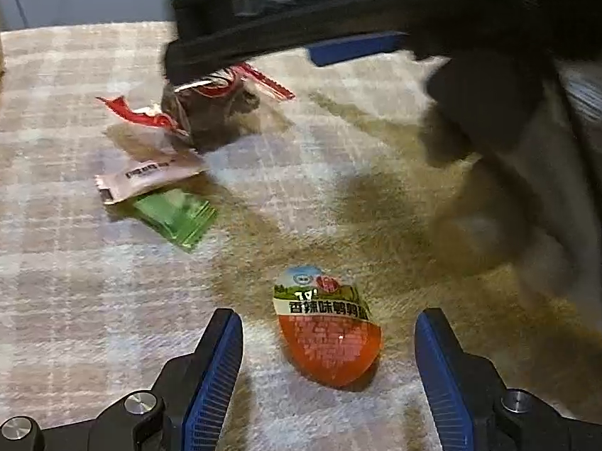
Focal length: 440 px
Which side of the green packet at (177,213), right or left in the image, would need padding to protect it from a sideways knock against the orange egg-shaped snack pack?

right

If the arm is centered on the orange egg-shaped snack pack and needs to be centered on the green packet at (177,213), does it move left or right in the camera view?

left

